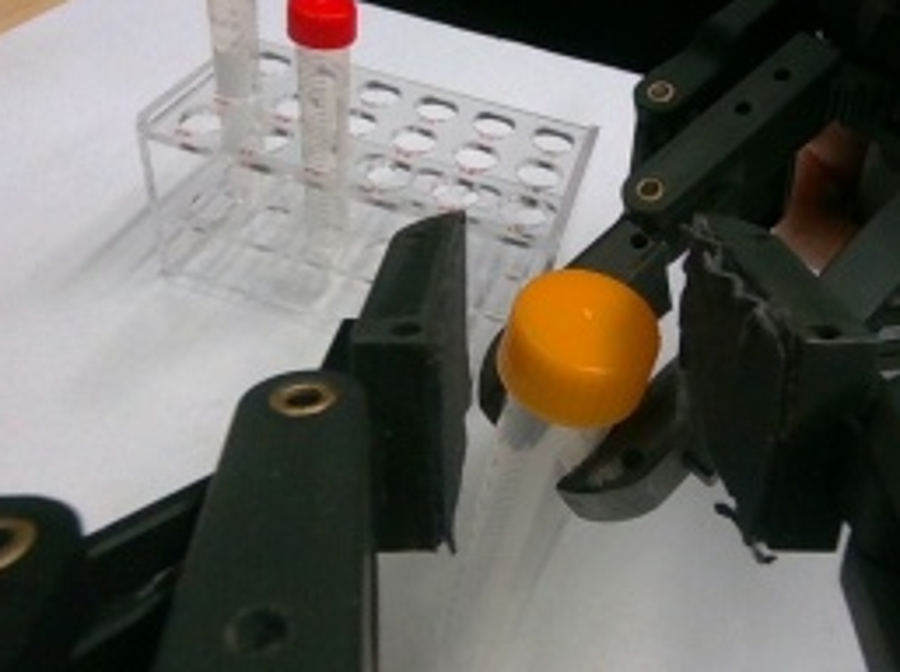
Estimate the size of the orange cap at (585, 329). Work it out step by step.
True size ≈ 2.2 cm
Edges: (555, 420), (604, 274)
Size in pixels = √((604 − 555)² + (420 − 274)²) = 154 px
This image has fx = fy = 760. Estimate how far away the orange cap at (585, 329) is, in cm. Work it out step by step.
Depth = focal length × true size / size in pixels = 760 × 2.2 / 154 = 10.9 cm
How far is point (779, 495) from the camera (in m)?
0.076
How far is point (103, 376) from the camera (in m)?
0.266
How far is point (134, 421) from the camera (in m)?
0.254
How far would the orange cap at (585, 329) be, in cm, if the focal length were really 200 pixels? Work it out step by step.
Depth = focal length × true size / size in pixels = 200 × 2.2 / 154 = 2.9 cm
